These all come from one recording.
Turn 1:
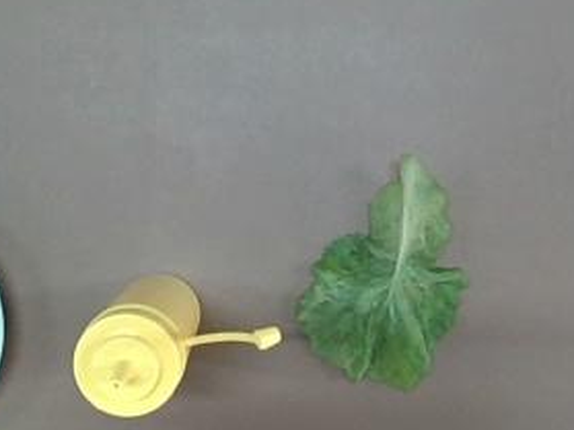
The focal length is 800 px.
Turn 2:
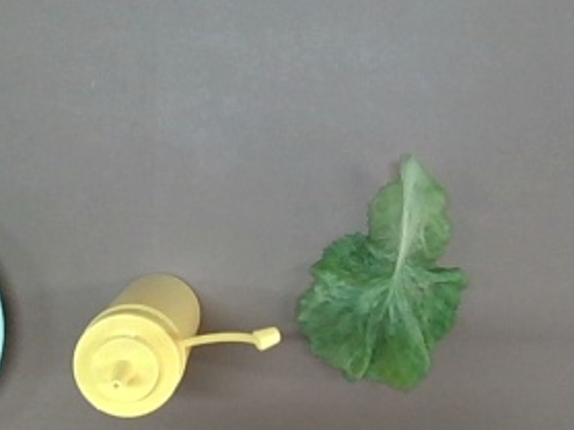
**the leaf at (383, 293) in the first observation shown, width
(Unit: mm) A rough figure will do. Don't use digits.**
One hundred eight millimetres

